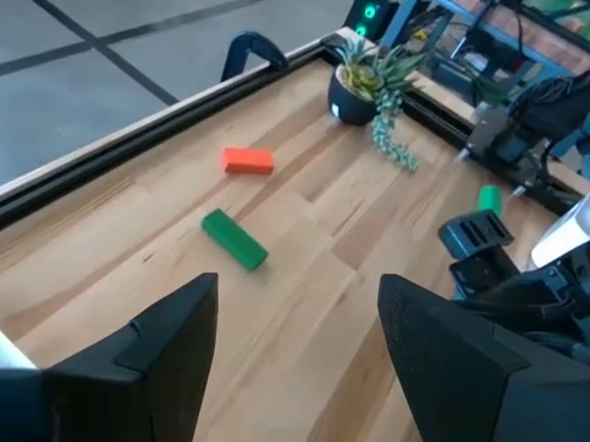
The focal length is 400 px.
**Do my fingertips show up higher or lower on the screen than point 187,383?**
In the picture, the fingertips appear higher than point 187,383.

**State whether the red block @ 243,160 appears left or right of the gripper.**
Should be left.

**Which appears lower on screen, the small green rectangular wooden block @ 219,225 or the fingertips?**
In the image, the fingertips appear lower than the small green rectangular wooden block @ 219,225.

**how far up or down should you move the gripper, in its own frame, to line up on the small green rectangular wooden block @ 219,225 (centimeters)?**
Move 8.8 cm down.

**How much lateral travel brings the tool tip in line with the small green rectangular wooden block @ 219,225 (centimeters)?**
About 6.4 cm to the left, I think.

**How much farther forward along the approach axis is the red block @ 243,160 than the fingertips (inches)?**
15.4 in in the pointing direction.

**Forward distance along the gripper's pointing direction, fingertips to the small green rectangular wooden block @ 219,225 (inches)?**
Approx. 11.7 in.

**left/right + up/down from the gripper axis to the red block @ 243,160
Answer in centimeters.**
Move the gripper 4.3 cm to the left and 3.7 cm down.

